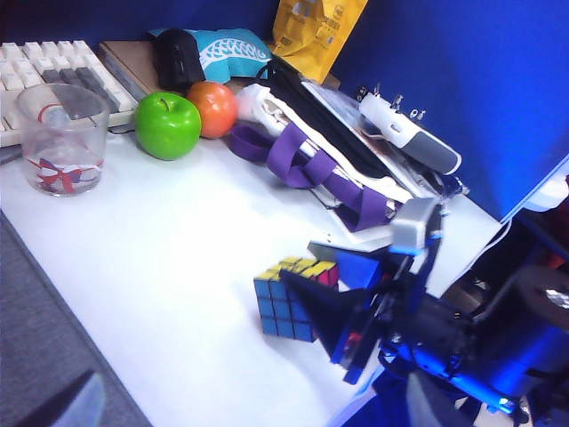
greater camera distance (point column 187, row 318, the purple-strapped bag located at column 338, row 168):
purple-strapped bag located at column 338, row 168
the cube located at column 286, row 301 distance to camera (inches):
14.2
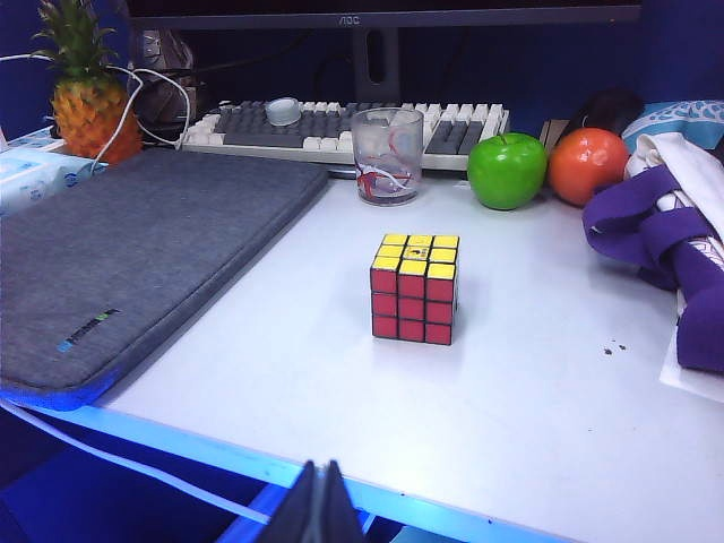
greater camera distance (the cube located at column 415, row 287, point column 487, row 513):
cube located at column 415, row 287
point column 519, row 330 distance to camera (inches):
14.6
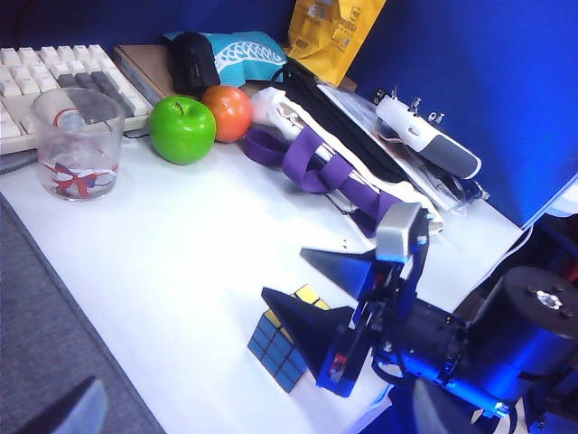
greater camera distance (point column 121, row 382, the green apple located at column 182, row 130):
green apple located at column 182, row 130
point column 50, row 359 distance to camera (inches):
11.6
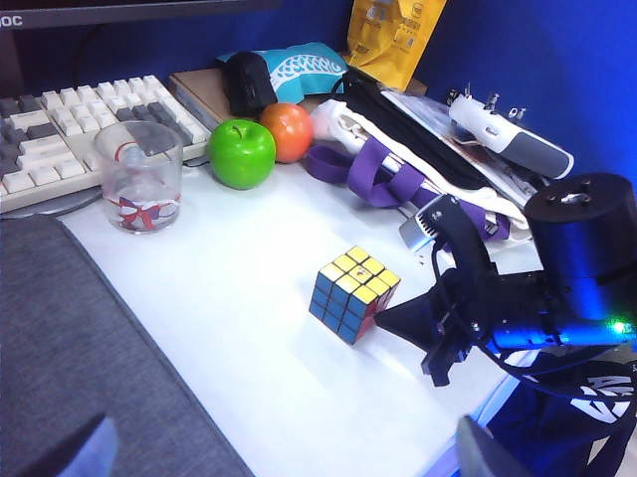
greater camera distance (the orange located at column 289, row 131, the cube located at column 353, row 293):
orange
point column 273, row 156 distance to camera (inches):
21.3
